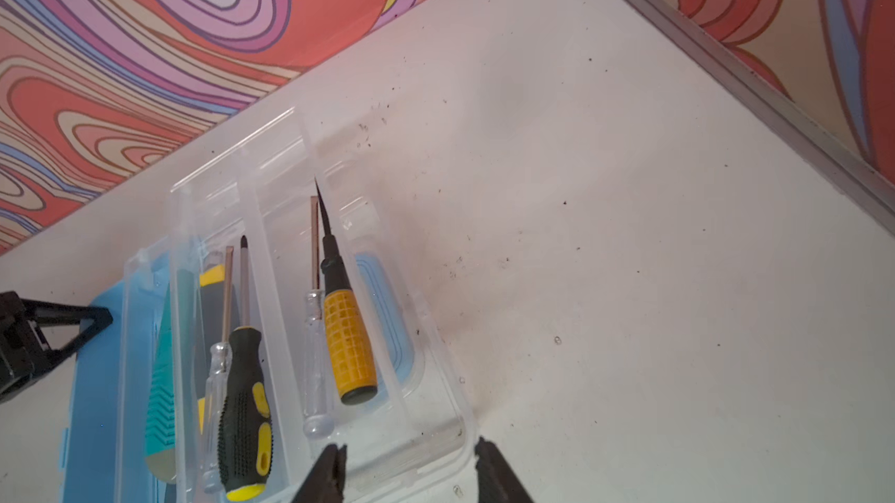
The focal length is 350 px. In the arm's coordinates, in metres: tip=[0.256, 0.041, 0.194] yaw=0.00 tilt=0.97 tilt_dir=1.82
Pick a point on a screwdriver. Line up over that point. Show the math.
Screwdriver: pixel (347, 340)
Going straight down, the gripper lands at: (488, 452)
Offset right in the picture ≈ -0.053 m
Offset up in the picture ≈ 0.052 m
Picture right, in the arm's axes = (cos(yaw), sin(yaw)) = (cos(0.00), sin(0.00)) = (1.000, 0.000)
Picture up, in the arm's axes = (-sin(yaw), cos(yaw)) = (0.000, 1.000)
Move = offset right * picture right + offset up * picture up = -0.053 * (1.000, 0.000) + 0.052 * (0.000, 1.000) = (-0.053, 0.052) m
New position = tip + move = (0.256, 0.041) + (-0.053, 0.052) = (0.203, 0.093) m
Distance to move = sqrt((-0.053)^2 + 0.052^2) = 0.074 m
Lined up before the move (within 0.02 m)? 0.074 >= 0.02, so no
